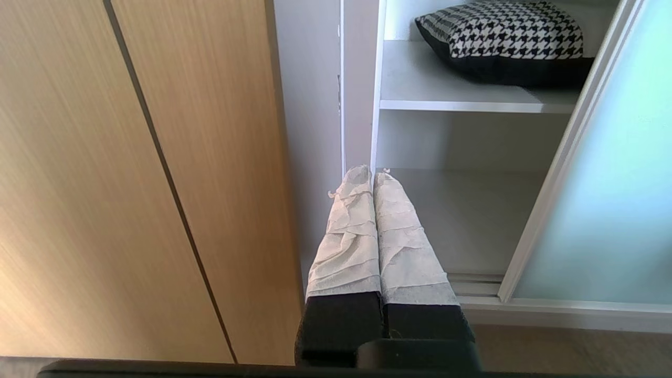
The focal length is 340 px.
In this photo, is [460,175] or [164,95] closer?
[164,95]

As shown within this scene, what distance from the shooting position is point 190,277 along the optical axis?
538mm

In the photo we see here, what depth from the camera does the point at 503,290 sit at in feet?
2.631

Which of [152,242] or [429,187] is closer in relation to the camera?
[152,242]

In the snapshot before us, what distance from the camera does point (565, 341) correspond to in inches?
32.67

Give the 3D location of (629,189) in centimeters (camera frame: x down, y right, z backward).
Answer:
(-0.8, 50.8, -59.8)

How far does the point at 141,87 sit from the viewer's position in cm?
35.2

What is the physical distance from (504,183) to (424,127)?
1.077ft

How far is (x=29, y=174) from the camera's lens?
0.418 metres

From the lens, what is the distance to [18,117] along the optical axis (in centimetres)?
37.2

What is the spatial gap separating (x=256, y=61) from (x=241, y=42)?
0.071ft

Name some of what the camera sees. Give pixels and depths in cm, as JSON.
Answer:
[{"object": "cushion", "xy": [504, 36], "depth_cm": 59.0}, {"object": "shelf", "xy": [446, 95], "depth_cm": 64.4}]

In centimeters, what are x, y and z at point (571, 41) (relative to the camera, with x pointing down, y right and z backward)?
(-25.8, 39.8, -58.3)

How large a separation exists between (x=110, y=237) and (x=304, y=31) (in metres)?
0.388

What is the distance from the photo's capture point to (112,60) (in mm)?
335

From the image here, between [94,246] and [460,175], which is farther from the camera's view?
[460,175]

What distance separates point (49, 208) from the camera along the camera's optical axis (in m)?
0.453

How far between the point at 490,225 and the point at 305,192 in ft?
2.158
